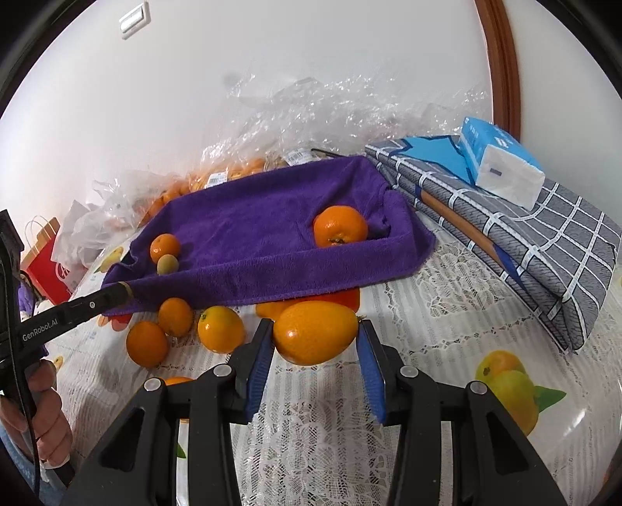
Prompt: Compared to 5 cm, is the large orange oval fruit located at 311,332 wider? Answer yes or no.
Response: No.

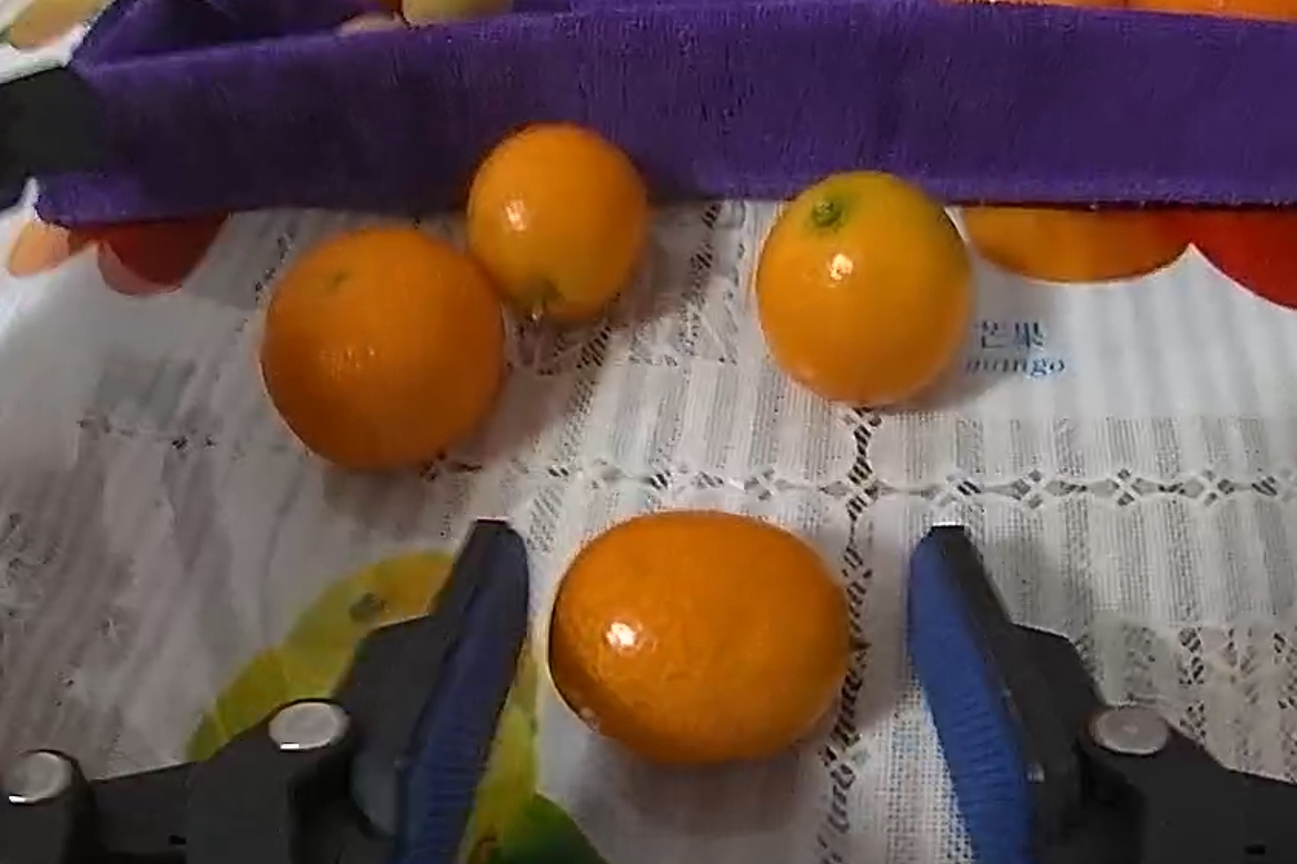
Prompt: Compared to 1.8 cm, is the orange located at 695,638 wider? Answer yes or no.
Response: Yes.

